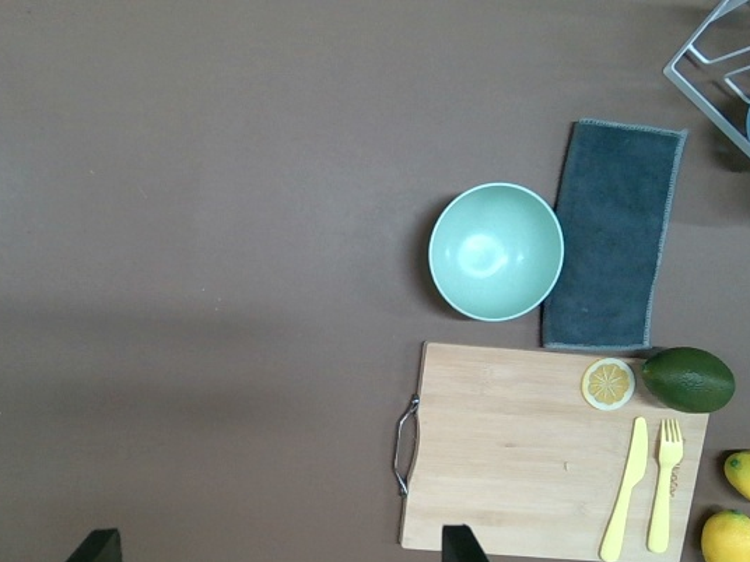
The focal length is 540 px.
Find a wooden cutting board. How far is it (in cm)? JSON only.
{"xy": [517, 460], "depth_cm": 59.9}
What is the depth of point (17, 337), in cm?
57.0
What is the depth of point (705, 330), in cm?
59.6
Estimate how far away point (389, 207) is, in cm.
56.5
